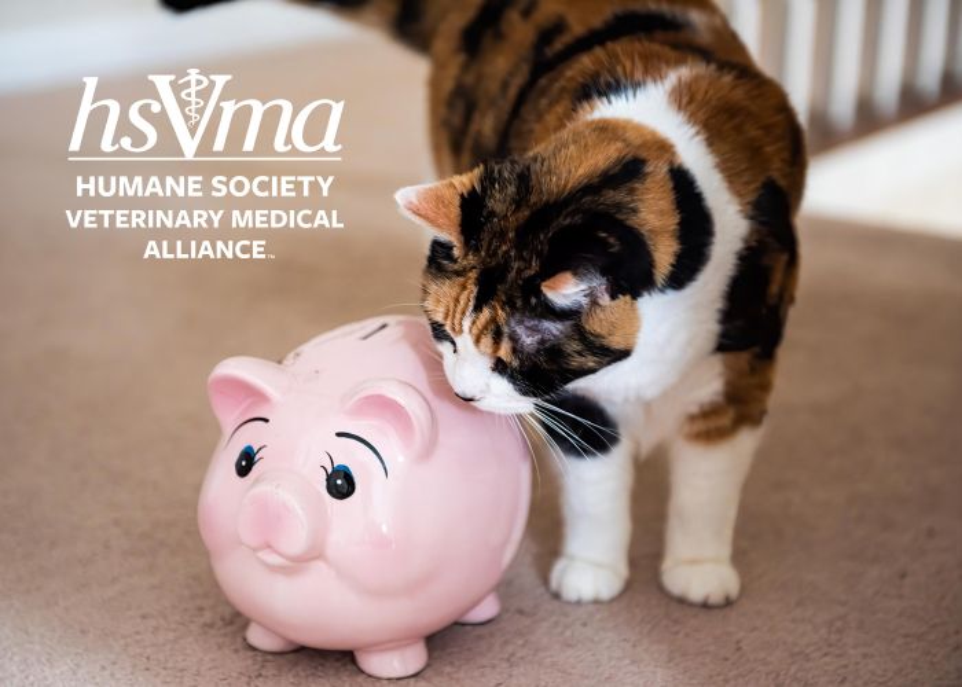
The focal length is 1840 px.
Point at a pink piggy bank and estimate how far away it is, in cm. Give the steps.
Location: (360, 498)
Endpoints: (305, 344), (421, 668)
Size in pixels = √((421 - 305)² + (668 - 344)²) = 344 px
Actual size ≈ 18.0 cm
Distance from the camera = focal length × actual size / size in pixels = 1840 × 18.0 / 344 = 96.3 cm
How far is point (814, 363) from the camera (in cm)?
139.7
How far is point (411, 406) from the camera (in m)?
0.943
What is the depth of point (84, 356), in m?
1.395
